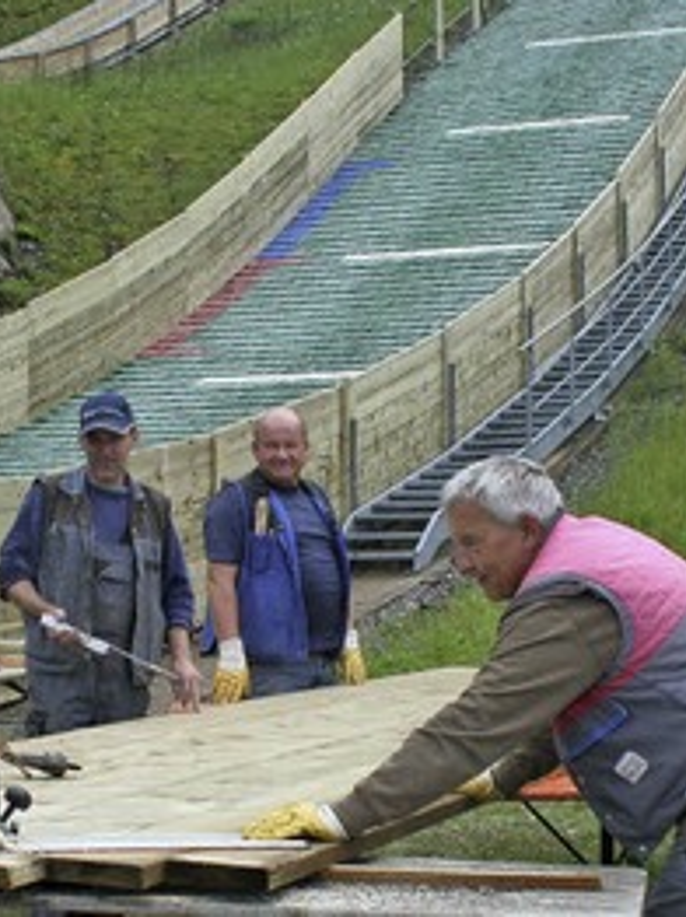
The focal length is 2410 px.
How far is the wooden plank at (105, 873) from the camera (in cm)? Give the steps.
Opposite edges: (45, 870), (165, 870)
True span ≈ 24.9 cm
Span in the image = 165 − 45 = 120 px
Depth = focal length × true span / span in the image = 2410 × 24.9 / 120 = 500.1 cm
